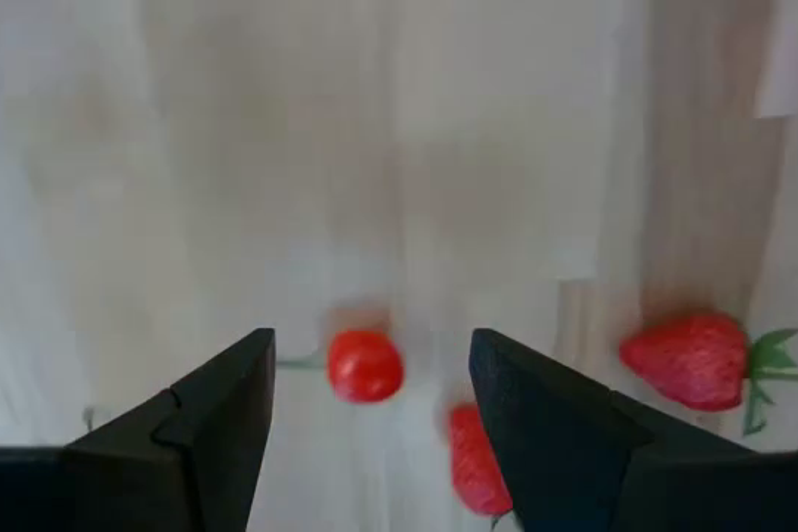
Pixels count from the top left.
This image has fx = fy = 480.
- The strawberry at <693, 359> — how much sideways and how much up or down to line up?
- right: 10.4 cm, down: 2.4 cm
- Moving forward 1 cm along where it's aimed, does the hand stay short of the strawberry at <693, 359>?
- yes
